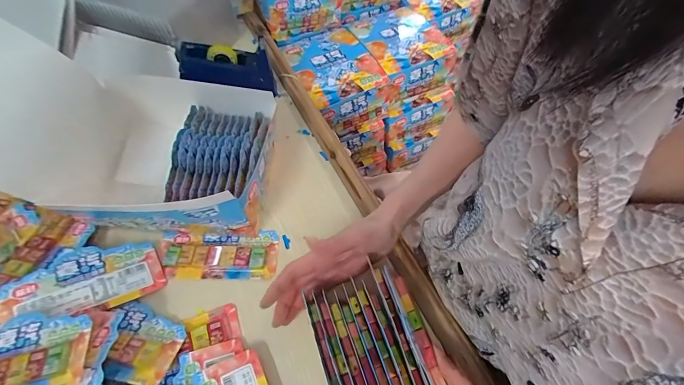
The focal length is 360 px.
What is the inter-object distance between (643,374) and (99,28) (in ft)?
2.480

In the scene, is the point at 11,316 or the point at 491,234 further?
the point at 11,316

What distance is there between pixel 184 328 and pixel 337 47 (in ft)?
1.774

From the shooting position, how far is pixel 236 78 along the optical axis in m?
0.548

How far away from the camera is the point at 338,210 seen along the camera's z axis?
466 millimetres

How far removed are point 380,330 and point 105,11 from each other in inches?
23.19

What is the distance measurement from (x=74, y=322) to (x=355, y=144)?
20.00 inches

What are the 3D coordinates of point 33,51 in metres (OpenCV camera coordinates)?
(-0.315, -0.144, 0.363)

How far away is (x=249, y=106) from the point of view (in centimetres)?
46.4

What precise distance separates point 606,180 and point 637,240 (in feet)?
0.106

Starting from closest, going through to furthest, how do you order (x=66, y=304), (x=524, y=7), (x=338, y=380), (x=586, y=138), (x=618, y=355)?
(x=586, y=138)
(x=618, y=355)
(x=524, y=7)
(x=338, y=380)
(x=66, y=304)

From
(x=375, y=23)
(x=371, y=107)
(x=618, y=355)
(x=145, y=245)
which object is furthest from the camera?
(x=375, y=23)

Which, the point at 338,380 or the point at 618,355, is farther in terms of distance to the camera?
the point at 338,380

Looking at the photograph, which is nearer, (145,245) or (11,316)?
(11,316)

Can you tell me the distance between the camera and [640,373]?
163 mm

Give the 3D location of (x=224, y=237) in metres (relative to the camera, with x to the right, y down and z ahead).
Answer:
(-0.148, 0.057, 0.446)

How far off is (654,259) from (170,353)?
391 millimetres

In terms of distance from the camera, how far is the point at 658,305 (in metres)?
0.151

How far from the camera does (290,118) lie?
556 millimetres

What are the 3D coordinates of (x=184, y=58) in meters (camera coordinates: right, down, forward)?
(-0.225, -0.191, 0.507)

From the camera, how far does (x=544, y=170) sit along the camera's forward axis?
190 mm

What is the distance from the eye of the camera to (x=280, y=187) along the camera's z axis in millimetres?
497

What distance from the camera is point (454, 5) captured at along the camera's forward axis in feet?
2.515
